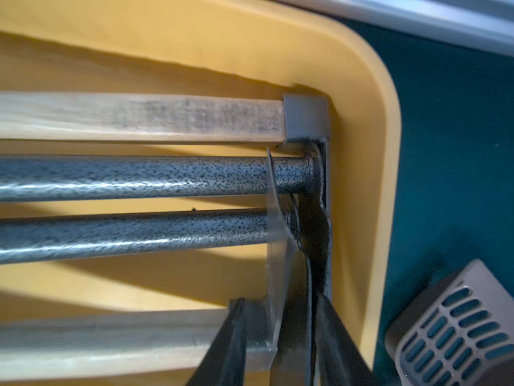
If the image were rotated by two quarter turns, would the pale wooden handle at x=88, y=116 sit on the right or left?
right

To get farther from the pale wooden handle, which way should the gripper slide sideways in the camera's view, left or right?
right

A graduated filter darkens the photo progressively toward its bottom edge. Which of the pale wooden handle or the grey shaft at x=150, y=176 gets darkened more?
the grey shaft

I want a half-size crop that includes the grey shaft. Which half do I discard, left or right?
right

